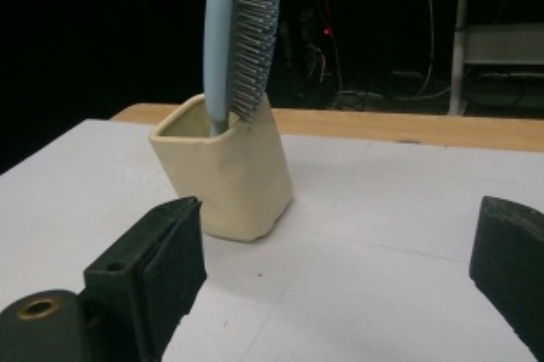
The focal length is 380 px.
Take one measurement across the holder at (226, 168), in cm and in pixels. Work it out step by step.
Actual span ≈ 13.6 cm
Edges: (196, 97), (264, 233)
Span in the image = √((264 − 196)² + (233 − 97)²) = 152 px
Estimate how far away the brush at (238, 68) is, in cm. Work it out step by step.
Actual span ≈ 4.3 cm
Edges: (203, 68), (268, 68)
Span in the image = 268 − 203 = 65 px
Depth = focal length × actual span / span in the image = 380 × 4.3 / 65 = 25.1 cm
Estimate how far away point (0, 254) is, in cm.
40.2
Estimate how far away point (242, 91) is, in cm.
26.2
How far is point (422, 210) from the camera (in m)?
0.33
